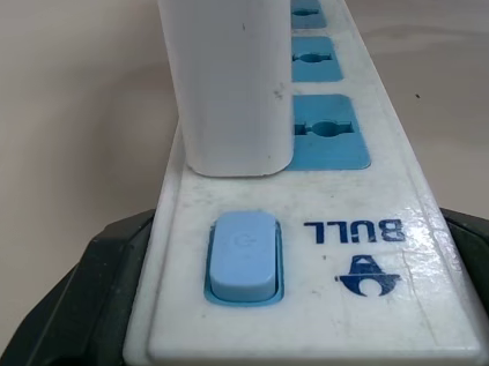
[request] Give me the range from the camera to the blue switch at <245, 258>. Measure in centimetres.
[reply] Around 7.4 cm.
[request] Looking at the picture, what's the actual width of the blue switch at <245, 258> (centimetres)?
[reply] It's about 1.1 cm across.
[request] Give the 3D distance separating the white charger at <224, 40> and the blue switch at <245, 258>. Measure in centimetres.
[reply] Approximately 3.5 cm.
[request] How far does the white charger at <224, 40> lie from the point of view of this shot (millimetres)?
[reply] That's 74 mm.
